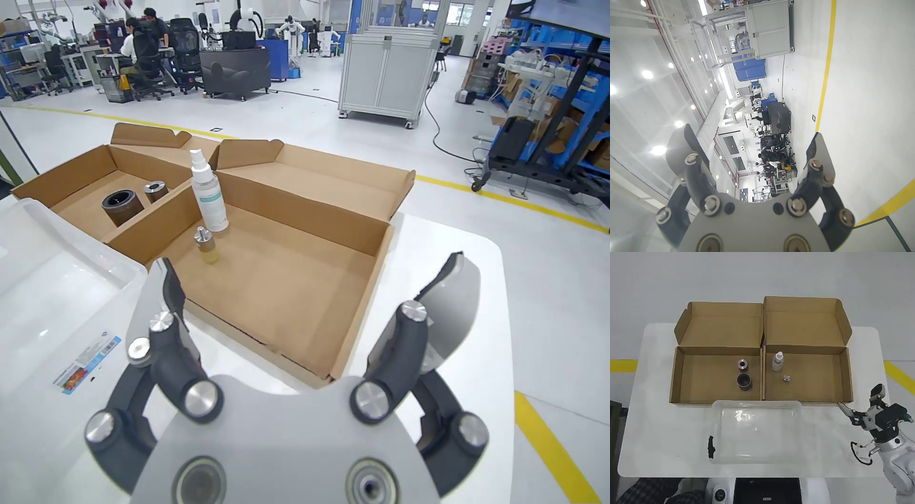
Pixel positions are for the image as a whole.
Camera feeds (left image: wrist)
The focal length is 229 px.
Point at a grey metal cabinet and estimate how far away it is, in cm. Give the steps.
Pixel: (380, 80)
Endpoints: (345, 51), (433, 64)
Size in the image = sqrt((433 - 345)^2 + (64 - 51)^2) = 89 px
Actual size: about 96.0 cm
Distance from the camera = focal length * actual size / size in the image = 229 * 96.0 / 89 = 247.0 cm
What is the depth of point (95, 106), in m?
3.540
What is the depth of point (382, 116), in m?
2.965
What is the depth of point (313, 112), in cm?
316.2
